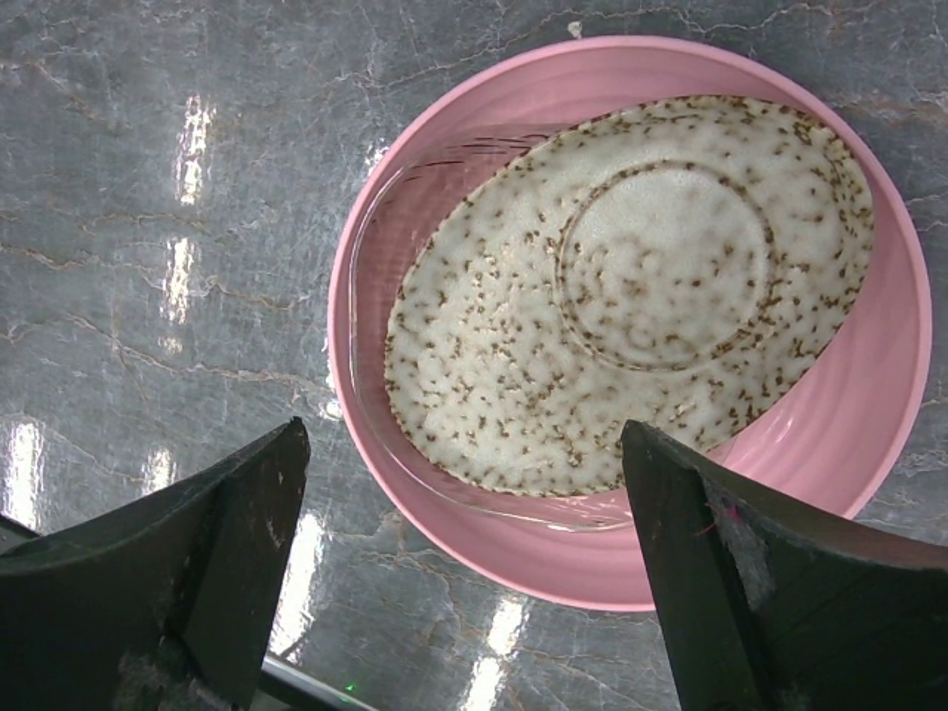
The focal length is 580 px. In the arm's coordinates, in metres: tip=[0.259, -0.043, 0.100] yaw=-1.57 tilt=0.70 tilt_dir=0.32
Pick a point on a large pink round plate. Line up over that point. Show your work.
Large pink round plate: at (889, 399)
Going straight down, the gripper lands at: (513, 374)
Error right in the picture ≈ 0.122 m
Error up in the picture ≈ 0.000 m
Picture right, in the arm's axes = (cos(yaw), sin(yaw)) = (cos(-1.57), sin(-1.57)) = (0.001, -1.000)
Picture up, in the arm's axes = (-sin(yaw), cos(yaw)) = (1.000, 0.001)
Move = error right × picture right + error up × picture up = 0.122 × (0.001, -1.000) + 0.000 × (1.000, 0.001) = (0.000, -0.122) m
Goal = tip + move = (0.259, -0.043) + (0.000, -0.122) = (0.259, -0.165) m
Distance to move = √(0.000² + (-0.122)²) = 0.122 m
Lined up to begin with (within 0.02 m)? 0.122 ≥ 0.02, so no
